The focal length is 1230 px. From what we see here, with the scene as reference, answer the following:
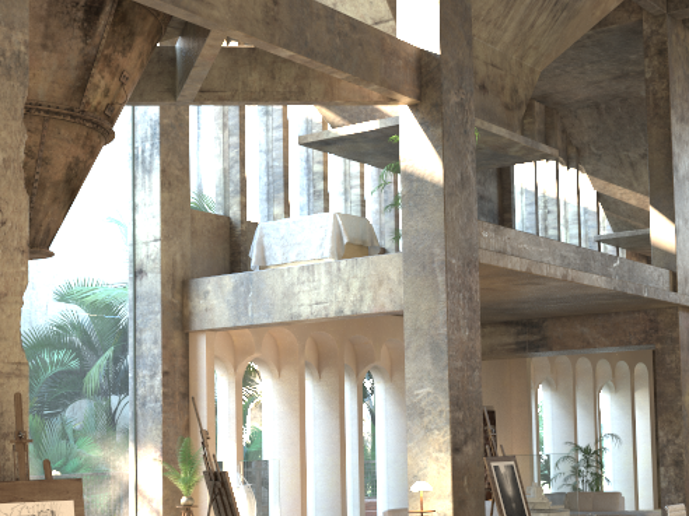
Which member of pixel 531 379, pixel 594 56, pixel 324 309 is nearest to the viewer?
pixel 324 309

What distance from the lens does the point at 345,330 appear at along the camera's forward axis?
766 inches

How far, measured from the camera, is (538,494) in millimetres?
47075

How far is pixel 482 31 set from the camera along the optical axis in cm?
1892

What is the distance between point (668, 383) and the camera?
1988 cm

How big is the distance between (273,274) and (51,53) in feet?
17.3

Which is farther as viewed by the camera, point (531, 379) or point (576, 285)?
point (531, 379)

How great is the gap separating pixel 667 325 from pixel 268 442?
3797 cm

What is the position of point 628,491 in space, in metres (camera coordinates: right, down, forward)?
(6.48, 5.34, 27.45)

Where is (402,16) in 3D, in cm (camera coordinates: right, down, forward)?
(71, -286, 1487)

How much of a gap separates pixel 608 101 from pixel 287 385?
11.1 m

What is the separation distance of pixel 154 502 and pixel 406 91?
21.4 feet

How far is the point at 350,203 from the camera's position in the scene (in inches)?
812

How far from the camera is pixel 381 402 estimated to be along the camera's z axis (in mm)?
61700

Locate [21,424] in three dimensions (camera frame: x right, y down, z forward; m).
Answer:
(-2.10, 1.10, 8.19)

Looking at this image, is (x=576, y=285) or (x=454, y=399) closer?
(x=454, y=399)

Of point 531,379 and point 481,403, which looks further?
point 531,379

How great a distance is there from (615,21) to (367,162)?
526cm

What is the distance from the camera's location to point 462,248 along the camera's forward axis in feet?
47.3

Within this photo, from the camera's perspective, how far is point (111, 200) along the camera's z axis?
6314cm

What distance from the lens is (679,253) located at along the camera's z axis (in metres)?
20.2

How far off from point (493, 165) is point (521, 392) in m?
5.87

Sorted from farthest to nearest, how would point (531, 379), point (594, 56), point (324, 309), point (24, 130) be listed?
1. point (531, 379)
2. point (594, 56)
3. point (324, 309)
4. point (24, 130)
